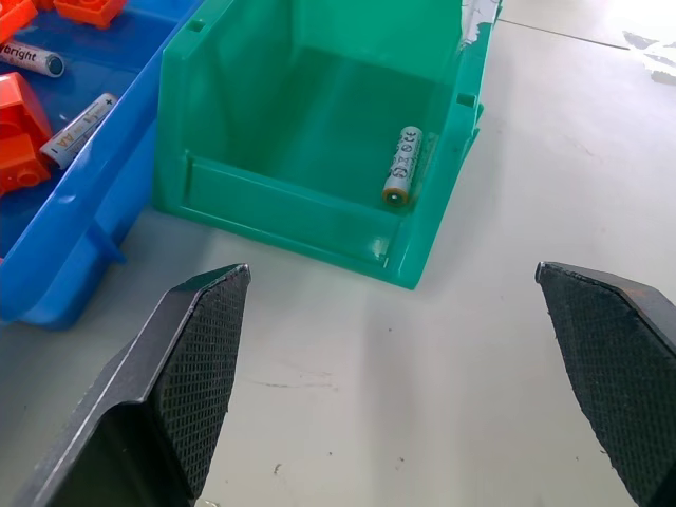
Query: Could you estimate how far the spot at (x=37, y=153) is from the camera? Give it in inches. No need to be exact. Use a full sentence.
Result: The spot at (x=37, y=153) is at a depth of 8 in.
Query: From this vantage point, how far off is the spot at (x=577, y=145)? Give it in inches. No need to be exact. Use a full sentence.
Result: The spot at (x=577, y=145) sits 10 in from the camera.
Query: the camera and the spot at (x=270, y=398) less than 10 in apart? (yes/no)
Result: yes
Query: Check: the spot at (x=360, y=68) nearer than 20 in to camera? (yes/no)
Result: yes
Query: How far into the scene is the spot at (x=194, y=126), counting from the camera? Give it in inches. No need to be exact. Use a full sentence.
Result: Looking through the camera, the spot at (x=194, y=126) is about 7 in away.
Query: What depth does the camera see the spot at (x=196, y=112) at? Give it in inches. No need to be exact. Use a full sentence.
Result: From the lens, the spot at (x=196, y=112) is about 7 in away.
Query: What's the depth of the spot at (x=100, y=320) in this frame? Give it in inches. No need to be exact. Use a full sentence.
Result: The spot at (x=100, y=320) sits 7 in from the camera.
